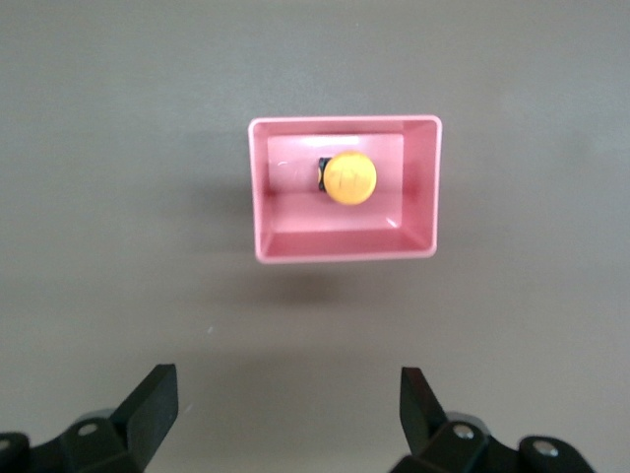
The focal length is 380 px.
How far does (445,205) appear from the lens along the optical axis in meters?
0.374

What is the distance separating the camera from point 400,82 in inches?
13.58

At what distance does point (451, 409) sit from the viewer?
0.422 metres

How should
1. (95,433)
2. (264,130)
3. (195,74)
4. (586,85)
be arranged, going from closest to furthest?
(95,433), (264,130), (195,74), (586,85)

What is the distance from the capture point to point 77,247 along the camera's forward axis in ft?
1.157

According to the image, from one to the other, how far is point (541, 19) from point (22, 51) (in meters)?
0.453

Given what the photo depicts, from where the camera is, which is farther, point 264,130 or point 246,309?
point 246,309

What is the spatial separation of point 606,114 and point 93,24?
1.559ft

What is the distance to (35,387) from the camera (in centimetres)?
37.8

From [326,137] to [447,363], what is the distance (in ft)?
0.884

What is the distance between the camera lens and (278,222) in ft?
1.189

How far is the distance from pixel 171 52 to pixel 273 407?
1.172 ft

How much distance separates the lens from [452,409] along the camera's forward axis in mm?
422

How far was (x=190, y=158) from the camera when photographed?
0.345 m

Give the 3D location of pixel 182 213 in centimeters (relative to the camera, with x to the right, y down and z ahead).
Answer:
(-12.6, -2.3, 35.4)

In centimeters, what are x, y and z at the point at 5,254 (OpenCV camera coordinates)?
(-28.8, 1.5, 34.9)

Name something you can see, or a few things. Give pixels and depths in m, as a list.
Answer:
- bin [423, 188]: 0.323 m
- yellow button [349, 177]: 0.275 m

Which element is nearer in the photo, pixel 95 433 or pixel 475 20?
pixel 95 433
